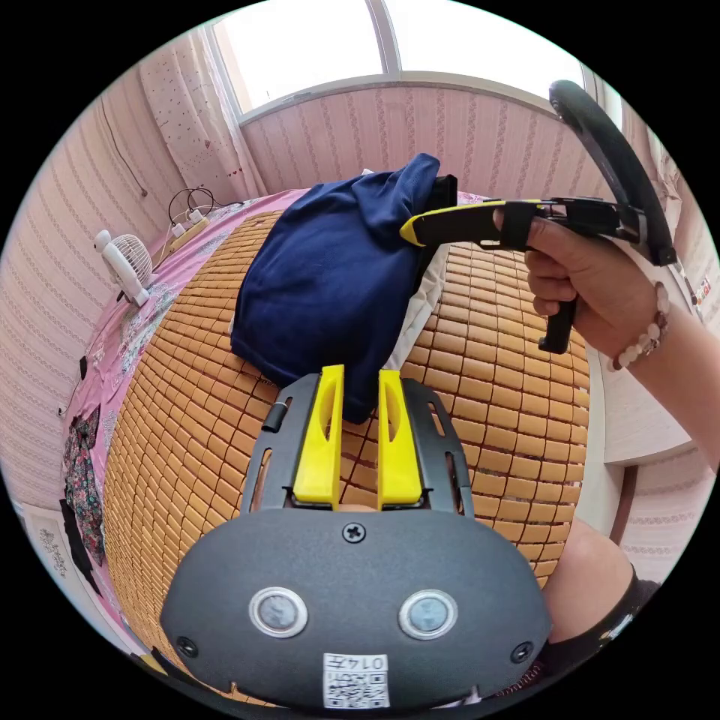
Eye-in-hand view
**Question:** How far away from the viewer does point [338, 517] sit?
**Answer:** 4.8 centimeters

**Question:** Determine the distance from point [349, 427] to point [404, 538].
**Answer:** 16.5 centimeters

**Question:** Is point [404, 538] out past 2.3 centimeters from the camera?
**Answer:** Yes

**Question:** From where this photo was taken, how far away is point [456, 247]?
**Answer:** 31.9 centimeters

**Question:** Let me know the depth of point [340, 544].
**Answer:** 4.2 centimeters

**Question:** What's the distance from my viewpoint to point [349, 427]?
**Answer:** 20.6 centimeters

